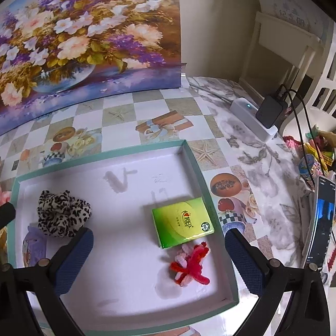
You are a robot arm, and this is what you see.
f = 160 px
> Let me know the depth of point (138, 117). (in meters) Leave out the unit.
0.291
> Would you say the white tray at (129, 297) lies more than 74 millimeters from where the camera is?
yes
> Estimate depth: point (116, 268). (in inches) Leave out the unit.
6.1
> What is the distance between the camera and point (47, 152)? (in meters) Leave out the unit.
0.239
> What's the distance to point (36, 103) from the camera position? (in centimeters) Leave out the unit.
27.2
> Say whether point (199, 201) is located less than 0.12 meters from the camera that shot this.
no
